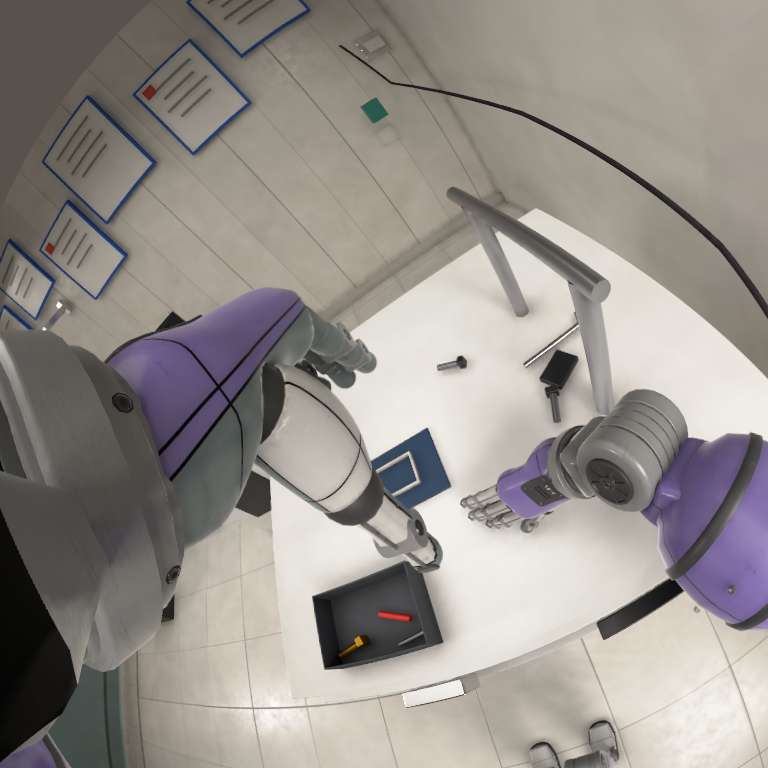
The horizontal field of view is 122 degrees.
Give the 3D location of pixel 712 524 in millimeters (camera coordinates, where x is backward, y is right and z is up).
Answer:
(-126, 177, -76)

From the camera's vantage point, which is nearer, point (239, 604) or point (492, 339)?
point (492, 339)

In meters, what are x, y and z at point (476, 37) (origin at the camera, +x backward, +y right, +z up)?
(-1.064, 0.423, 1.584)

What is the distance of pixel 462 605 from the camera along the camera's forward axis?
0.40 metres

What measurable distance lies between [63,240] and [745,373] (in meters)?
3.37

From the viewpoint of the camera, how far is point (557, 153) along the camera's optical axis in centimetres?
132.9

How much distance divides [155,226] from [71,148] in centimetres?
92.2

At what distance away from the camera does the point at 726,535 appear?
117 millimetres

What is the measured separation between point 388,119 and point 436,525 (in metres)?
2.42

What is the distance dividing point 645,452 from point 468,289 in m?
0.61

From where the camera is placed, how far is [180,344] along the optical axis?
6.6 cm

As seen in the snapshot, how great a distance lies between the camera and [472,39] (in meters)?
1.10

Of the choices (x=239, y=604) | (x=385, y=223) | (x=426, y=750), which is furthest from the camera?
(x=385, y=223)

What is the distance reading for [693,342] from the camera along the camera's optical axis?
390 millimetres

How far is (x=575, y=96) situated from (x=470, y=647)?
5.324 ft

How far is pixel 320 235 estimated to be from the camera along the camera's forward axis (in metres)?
2.40

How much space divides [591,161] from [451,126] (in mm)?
1291

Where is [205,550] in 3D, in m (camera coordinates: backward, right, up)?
(-2.122, -1.248, -1.164)

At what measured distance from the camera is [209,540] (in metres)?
2.16

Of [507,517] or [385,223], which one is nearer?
[507,517]

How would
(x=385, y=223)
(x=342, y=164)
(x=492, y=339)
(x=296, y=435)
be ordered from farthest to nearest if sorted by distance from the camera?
(x=385, y=223), (x=342, y=164), (x=492, y=339), (x=296, y=435)

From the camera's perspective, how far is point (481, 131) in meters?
1.87

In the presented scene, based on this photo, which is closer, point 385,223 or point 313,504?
point 313,504
